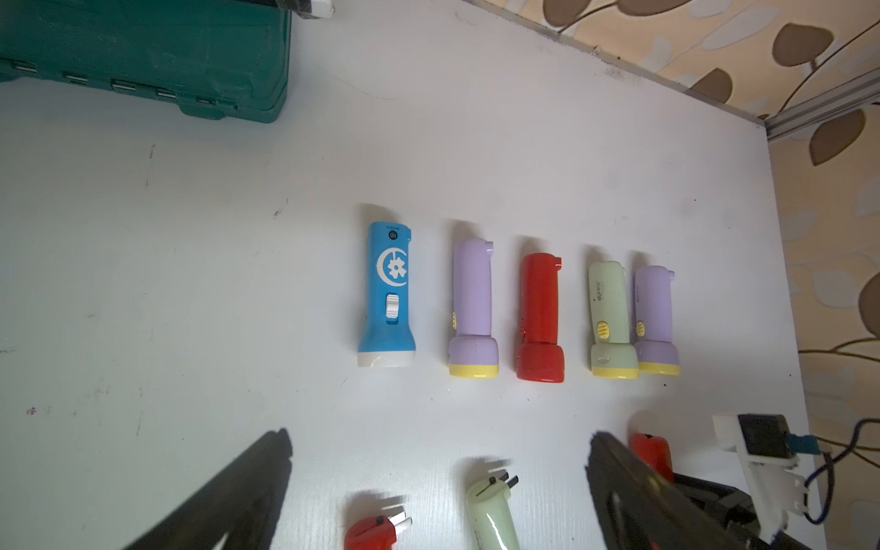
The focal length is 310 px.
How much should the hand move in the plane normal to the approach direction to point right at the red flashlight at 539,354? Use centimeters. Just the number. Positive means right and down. 9.6, 10.8
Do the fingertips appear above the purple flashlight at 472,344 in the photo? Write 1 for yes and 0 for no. 0
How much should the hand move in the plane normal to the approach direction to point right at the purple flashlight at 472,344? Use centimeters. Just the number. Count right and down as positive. 2.9, 8.4
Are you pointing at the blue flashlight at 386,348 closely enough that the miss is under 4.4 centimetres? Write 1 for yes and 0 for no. 0
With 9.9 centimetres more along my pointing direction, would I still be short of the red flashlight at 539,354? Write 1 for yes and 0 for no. 1
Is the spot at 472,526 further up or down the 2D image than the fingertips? down
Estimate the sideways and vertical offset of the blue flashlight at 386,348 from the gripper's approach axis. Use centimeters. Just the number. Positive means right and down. -4.0, 6.6
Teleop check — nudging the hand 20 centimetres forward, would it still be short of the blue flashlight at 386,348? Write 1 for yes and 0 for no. 0
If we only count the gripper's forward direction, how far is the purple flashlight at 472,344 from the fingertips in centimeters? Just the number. 15.1
